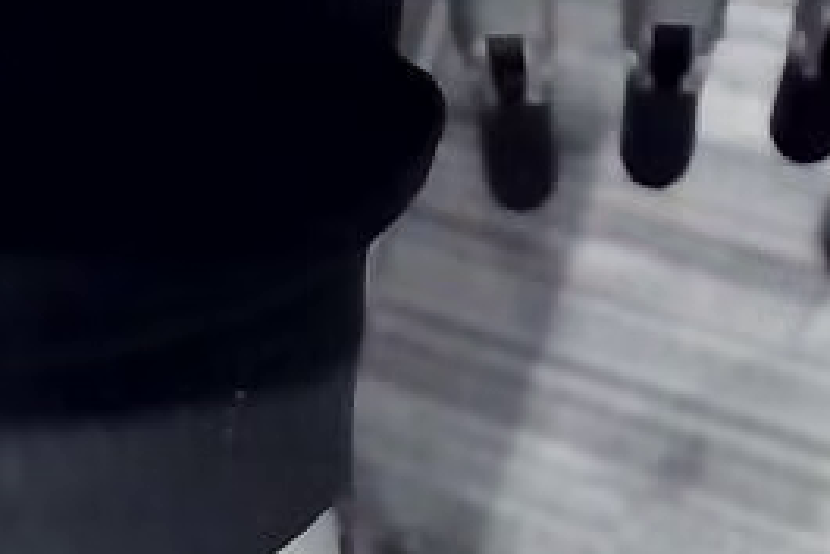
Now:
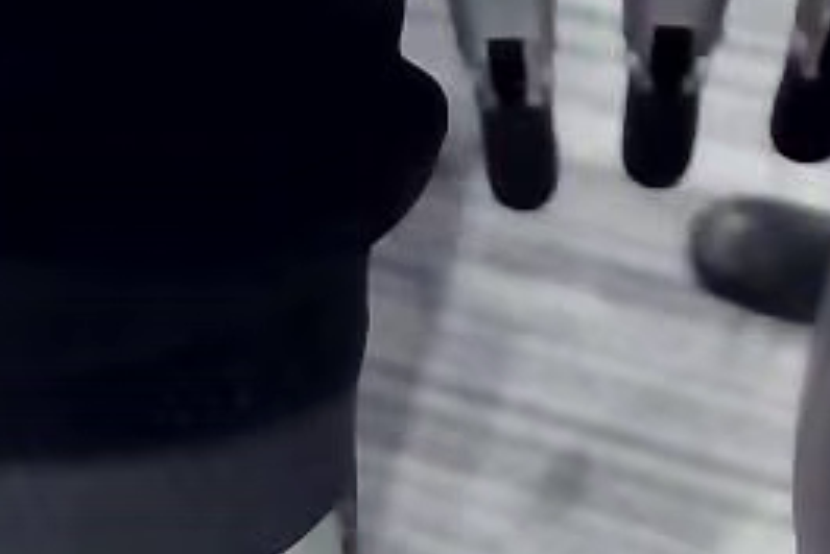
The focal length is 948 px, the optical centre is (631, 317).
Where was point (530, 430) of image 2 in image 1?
[648, 412]
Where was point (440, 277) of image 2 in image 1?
[559, 255]
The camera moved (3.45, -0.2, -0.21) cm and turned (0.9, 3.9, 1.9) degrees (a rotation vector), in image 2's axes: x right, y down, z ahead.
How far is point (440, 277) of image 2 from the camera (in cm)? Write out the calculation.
Match in image 1: (559, 255)
Lens distortion: small
Without the rotation = (559, 255) rotated by (-0.9, -3.9, -1.9) degrees = (492, 273)
Shift in x = 492 - 440 = 52 px
Pixels from centre = 492 - 631 = -139 px
Depth = (focal length · move right - pixels from centre · move ahead) / shift = (948 · 3.45 - (-139) · (-0.21)) / 52 = (3270.6 - 29.19) / 52 = 3241.41 / 52 = 62.3 cm
